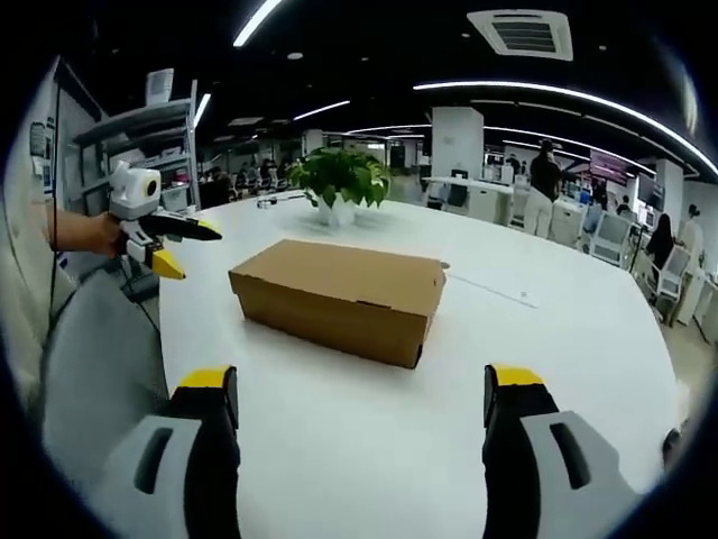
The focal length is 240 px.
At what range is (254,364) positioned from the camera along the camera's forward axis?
279 millimetres

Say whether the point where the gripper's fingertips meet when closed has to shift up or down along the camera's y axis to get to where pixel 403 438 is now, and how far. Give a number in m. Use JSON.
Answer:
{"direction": "down", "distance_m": 0.120}

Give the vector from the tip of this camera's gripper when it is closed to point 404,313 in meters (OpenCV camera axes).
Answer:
(0.035, -0.004, 0.114)

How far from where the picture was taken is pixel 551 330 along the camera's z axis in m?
0.31

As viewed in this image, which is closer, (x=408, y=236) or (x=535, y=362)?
(x=535, y=362)

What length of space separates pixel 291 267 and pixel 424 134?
6.16m

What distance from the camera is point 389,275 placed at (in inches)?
12.37

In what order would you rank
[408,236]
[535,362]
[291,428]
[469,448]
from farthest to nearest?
[408,236] → [535,362] → [291,428] → [469,448]

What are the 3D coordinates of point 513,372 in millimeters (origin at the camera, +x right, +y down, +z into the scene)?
(66, 46, 79)

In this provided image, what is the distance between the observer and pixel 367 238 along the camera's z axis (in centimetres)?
73.1

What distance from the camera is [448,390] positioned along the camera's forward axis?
242 mm

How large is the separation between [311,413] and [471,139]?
19.547ft

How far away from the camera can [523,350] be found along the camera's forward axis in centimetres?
28.0

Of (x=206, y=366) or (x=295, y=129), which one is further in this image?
(x=295, y=129)

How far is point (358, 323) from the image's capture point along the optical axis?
27.2 cm

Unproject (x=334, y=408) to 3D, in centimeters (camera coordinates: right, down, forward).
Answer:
(-2.8, 15.9, 22.8)

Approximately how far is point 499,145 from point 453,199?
2.77 m

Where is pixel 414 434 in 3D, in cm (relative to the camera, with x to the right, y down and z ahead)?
(5.6, 17.4, 19.4)

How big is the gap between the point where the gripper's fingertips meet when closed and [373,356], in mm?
175

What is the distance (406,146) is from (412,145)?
0.15 meters

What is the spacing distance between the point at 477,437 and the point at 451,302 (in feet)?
0.86

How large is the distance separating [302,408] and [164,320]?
346 millimetres

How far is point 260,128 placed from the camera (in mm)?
5249

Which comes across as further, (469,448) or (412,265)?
(412,265)

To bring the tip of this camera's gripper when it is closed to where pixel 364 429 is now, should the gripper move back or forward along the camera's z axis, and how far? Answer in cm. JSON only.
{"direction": "forward", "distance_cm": 7.5}

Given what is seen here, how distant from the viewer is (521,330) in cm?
32.1

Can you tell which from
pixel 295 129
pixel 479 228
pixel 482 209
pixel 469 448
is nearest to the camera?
pixel 469 448
